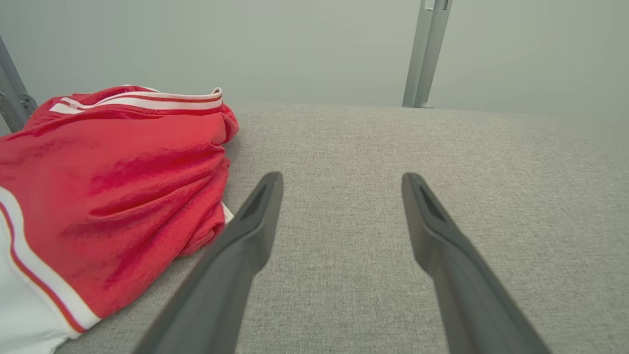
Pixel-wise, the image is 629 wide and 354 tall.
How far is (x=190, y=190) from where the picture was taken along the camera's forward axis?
225mm

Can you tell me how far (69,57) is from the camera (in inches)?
28.63

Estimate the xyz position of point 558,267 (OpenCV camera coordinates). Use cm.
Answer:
(18.4, 6.9, 21.2)

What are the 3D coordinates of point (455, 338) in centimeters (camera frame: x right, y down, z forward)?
(3.2, 3.7, 6.6)

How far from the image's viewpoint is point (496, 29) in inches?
25.67

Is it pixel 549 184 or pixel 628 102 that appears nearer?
pixel 549 184

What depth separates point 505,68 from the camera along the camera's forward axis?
0.706 m

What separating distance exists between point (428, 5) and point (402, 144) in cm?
46.5

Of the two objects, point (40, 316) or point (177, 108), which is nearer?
point (40, 316)

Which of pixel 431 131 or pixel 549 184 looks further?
pixel 431 131

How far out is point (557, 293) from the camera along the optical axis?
0.197 m

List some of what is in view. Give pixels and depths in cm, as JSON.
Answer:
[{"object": "garment", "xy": [112, 199], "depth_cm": 19.2}]

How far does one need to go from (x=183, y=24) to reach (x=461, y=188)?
0.687 meters

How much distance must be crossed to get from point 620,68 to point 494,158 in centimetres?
73.2

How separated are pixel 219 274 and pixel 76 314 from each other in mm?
171

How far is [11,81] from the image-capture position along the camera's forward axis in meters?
0.752

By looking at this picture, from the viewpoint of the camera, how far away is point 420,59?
27.55 inches

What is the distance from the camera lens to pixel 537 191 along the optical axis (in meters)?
0.277
